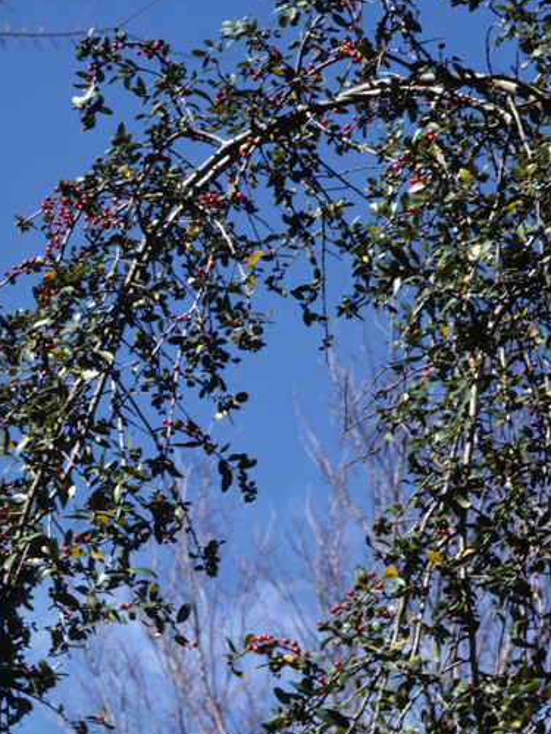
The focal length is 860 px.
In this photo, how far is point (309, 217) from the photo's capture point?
280 centimetres

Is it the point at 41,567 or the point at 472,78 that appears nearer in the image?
the point at 41,567

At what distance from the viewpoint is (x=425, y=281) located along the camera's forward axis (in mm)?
2196

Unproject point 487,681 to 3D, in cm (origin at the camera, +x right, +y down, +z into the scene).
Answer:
(46, 69, 186)

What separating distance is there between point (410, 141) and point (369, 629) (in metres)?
1.32

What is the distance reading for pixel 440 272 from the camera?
1.97 m

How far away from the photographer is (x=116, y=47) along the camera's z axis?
2.50 m

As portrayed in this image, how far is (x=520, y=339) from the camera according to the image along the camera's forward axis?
7.02 ft

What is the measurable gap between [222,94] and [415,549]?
143cm

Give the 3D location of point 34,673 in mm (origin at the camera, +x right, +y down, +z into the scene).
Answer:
(-535, 680, 1915)

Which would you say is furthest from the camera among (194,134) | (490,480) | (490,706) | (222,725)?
(222,725)

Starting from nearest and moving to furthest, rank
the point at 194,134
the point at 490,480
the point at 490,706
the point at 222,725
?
the point at 490,706, the point at 490,480, the point at 194,134, the point at 222,725

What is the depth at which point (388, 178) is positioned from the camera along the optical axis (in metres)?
2.92

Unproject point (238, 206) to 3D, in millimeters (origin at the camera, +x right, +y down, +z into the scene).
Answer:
(-113, -494, 2638)

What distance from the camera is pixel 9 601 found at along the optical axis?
76.3 inches

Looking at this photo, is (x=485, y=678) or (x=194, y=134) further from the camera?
(x=194, y=134)

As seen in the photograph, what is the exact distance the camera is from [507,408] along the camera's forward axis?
6.99 ft

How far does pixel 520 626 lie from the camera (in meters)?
2.00

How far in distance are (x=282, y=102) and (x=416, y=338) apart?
0.86 metres

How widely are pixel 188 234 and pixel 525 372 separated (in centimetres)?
105

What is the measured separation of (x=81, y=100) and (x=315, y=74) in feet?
2.25

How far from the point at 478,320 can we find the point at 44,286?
113 centimetres

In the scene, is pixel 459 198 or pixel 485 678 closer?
pixel 485 678
